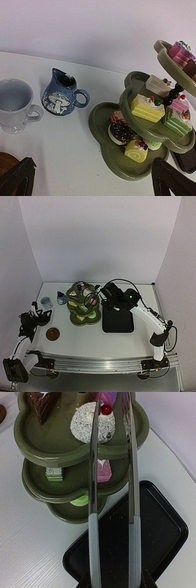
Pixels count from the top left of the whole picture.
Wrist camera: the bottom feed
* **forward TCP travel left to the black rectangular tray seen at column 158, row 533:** 30.6 centimeters
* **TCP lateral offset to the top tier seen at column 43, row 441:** left by 8.9 centimeters
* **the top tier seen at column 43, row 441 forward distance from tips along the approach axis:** 12.3 centimeters
